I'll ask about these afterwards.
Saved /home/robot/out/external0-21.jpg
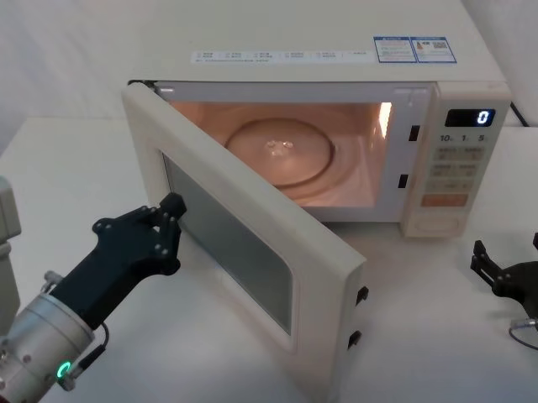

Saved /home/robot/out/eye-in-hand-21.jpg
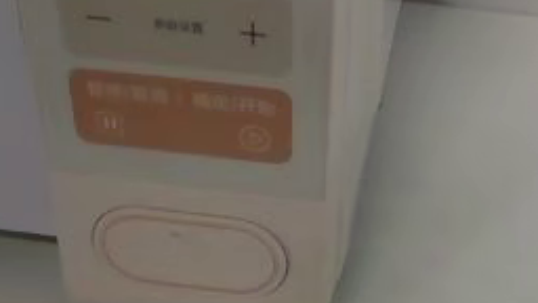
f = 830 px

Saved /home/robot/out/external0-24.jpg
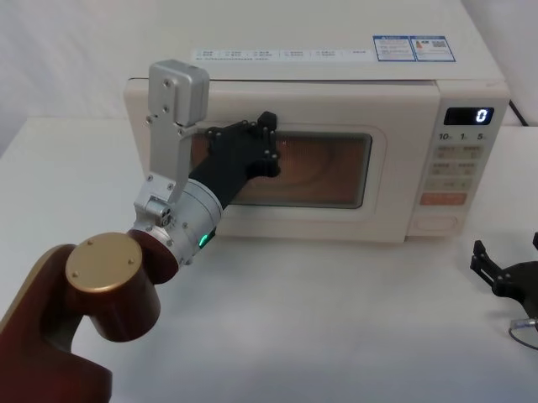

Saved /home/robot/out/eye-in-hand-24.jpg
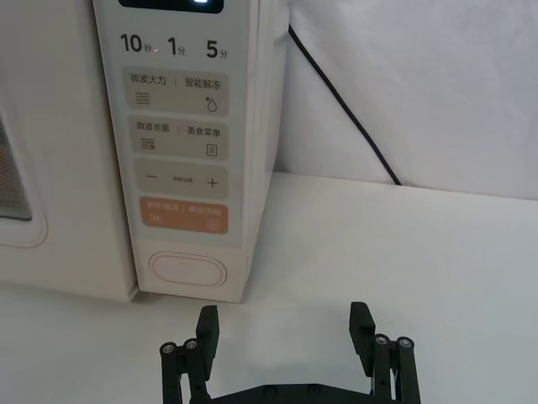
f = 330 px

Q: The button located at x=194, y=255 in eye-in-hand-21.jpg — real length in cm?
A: Around 5.6 cm long.
